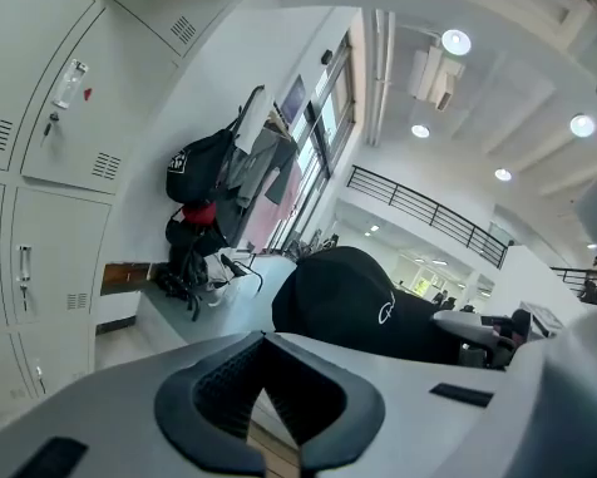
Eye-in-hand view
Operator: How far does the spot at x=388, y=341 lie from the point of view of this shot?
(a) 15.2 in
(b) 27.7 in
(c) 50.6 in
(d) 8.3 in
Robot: d
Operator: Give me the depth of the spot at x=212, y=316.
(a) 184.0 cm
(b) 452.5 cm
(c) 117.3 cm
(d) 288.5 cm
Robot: c
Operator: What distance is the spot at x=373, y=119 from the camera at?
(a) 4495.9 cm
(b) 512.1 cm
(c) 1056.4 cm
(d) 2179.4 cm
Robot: b
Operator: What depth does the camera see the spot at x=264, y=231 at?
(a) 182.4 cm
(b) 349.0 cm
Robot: a
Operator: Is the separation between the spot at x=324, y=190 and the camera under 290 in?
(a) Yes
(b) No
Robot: a
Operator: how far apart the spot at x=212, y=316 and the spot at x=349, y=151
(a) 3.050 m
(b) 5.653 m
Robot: b
